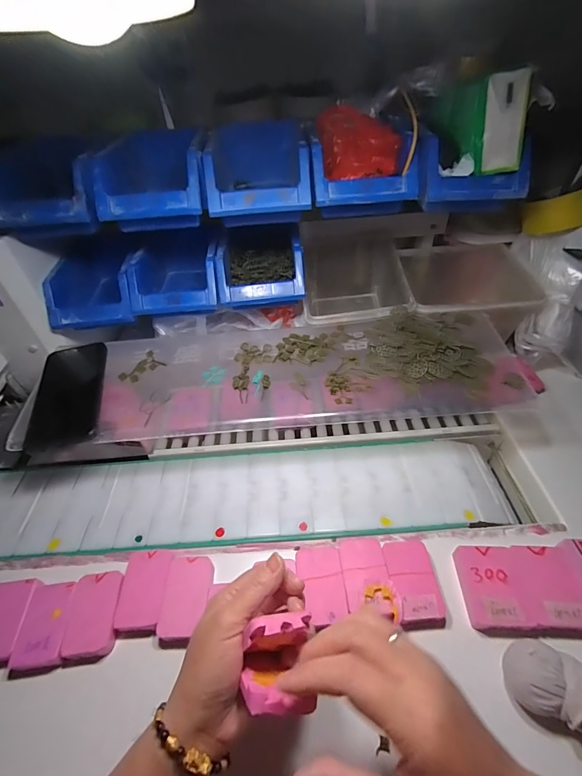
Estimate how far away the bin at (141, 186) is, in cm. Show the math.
Edge pixels: (92, 178), (200, 178)
Real size ~ 14.4 cm
Size in pixels = 200 - 92 = 108 px
Focal length ~ 350 px
Distance = focal length * real size / size in pixels = 350 * 14.4 / 108 = 46.7 cm
